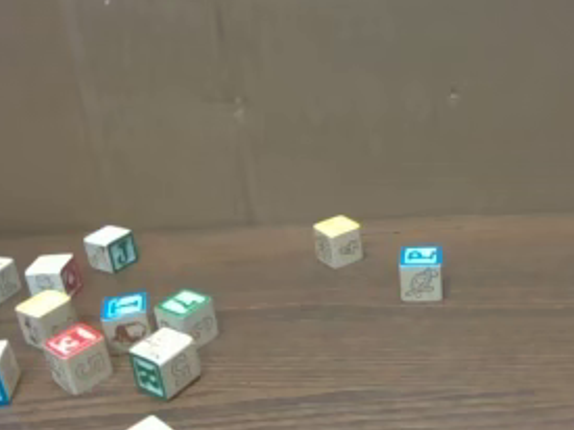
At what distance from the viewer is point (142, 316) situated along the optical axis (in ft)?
1.54

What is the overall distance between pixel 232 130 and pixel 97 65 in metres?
0.14

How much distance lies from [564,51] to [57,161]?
0.48 m

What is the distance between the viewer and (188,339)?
429mm

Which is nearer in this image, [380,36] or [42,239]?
[380,36]

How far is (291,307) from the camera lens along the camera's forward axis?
50.8 cm

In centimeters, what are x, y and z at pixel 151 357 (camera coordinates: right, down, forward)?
(-8.2, 8.8, 41.7)

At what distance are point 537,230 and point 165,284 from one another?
0.32 meters

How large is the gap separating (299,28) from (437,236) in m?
0.22

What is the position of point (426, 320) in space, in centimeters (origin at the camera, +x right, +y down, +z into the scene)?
(9.8, 7.3, 46.4)

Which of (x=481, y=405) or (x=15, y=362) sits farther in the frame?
(x=15, y=362)

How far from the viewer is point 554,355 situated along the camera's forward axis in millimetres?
409

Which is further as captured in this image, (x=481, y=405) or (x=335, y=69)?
(x=335, y=69)

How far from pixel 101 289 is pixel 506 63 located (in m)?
0.39

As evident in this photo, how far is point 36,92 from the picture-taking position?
660mm

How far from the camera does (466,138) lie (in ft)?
1.95

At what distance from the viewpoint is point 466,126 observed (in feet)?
1.94

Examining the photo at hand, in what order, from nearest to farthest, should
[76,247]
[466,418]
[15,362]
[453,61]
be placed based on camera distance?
1. [466,418]
2. [15,362]
3. [453,61]
4. [76,247]

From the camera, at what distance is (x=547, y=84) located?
564mm

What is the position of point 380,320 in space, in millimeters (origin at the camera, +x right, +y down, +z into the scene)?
(67, 74, 472)

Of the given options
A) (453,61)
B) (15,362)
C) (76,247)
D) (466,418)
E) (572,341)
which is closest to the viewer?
(466,418)

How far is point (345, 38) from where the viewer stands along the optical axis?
0.58 metres

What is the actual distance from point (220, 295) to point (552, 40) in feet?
1.12
